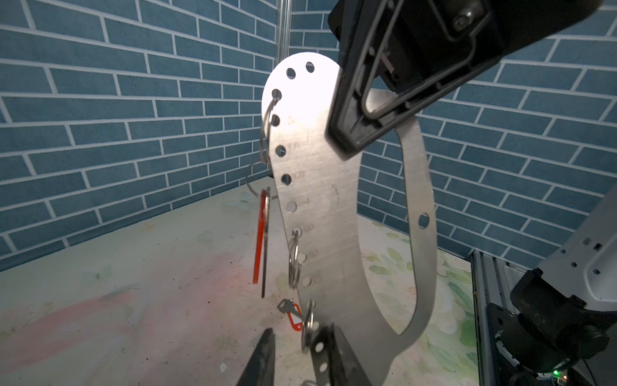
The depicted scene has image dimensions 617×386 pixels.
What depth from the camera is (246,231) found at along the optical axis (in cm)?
55.0

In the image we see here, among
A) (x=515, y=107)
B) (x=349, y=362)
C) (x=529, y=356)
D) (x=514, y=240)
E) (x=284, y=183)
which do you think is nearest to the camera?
(x=349, y=362)

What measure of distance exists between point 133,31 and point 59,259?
1.403 ft

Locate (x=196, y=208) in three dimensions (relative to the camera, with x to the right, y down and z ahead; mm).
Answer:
(-290, -7, 607)

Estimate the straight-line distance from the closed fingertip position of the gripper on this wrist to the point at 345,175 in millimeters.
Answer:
71

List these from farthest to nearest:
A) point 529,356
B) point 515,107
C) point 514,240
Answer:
point 514,240, point 515,107, point 529,356

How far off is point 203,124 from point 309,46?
0.405m

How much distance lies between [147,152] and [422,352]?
0.676 metres

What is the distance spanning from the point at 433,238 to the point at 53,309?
20.12 inches

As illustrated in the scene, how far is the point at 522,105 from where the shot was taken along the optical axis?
0.469 metres

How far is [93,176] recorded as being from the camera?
1.463 ft

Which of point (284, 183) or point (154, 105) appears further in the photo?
point (154, 105)

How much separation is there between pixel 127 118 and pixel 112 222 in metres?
0.224

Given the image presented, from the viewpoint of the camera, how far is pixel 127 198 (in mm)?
513

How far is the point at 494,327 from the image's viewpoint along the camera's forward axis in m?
0.394

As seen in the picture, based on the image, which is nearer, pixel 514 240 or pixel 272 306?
pixel 272 306

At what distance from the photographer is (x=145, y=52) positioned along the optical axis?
1.454 feet

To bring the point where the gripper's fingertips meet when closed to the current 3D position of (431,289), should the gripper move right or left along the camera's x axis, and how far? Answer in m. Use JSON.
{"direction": "right", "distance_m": 0.083}

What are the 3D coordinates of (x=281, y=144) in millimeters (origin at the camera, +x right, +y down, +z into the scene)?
(-8, -25, 89)

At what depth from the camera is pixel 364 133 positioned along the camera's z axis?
97 millimetres

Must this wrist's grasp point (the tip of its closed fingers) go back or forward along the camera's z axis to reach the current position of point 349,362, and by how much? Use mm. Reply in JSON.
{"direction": "back", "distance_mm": 23}

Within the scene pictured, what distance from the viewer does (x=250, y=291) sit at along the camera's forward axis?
400mm

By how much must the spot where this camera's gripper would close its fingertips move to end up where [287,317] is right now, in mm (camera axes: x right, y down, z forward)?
(-20, 116, 272)

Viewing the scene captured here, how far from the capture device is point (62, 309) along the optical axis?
328 mm

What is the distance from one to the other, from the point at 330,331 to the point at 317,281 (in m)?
0.020

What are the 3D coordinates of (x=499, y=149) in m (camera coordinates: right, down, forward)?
(0.474, -0.136, 0.513)
